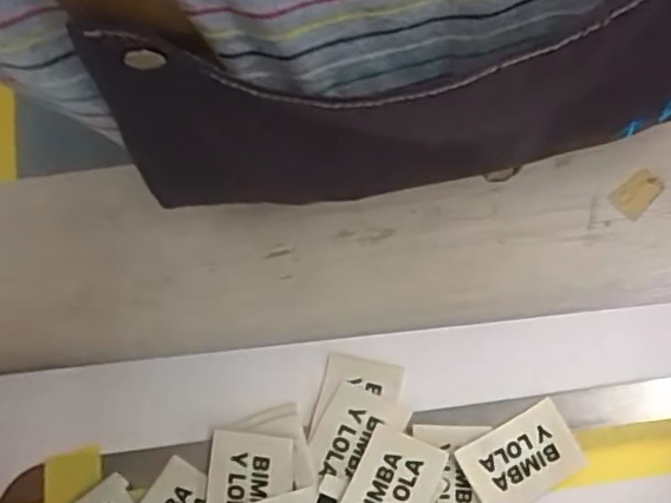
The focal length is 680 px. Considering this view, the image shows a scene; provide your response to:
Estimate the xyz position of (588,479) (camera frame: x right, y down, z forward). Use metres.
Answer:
(0.108, 0.098, 0.268)

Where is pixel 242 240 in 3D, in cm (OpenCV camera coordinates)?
(-4.2, -0.3, 36.0)

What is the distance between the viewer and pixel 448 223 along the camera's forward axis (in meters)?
0.335

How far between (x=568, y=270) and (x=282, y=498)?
168mm

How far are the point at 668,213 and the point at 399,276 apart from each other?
0.446 feet

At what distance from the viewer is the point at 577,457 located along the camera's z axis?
0.271 meters

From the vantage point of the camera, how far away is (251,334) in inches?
13.51

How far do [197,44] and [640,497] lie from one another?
0.241 meters

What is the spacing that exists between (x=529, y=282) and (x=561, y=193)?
1.94 inches

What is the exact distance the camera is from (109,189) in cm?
37.6

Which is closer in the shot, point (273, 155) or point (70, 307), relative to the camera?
point (273, 155)

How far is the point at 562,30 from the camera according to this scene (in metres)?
0.238

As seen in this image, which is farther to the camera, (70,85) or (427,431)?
(427,431)

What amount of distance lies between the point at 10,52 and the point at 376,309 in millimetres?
167

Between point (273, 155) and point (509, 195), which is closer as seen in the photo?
point (273, 155)

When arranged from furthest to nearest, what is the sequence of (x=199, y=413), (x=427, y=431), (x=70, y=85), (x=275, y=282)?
(x=275, y=282)
(x=199, y=413)
(x=427, y=431)
(x=70, y=85)

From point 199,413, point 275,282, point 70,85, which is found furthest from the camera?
point 275,282

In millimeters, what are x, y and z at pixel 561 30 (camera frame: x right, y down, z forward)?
(79, -76, 238)

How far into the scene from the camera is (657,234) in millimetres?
313

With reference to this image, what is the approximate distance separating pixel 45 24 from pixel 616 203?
23.9cm

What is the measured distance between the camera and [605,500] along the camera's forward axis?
0.265 m

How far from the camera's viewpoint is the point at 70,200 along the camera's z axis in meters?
0.379

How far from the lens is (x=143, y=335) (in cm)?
35.3
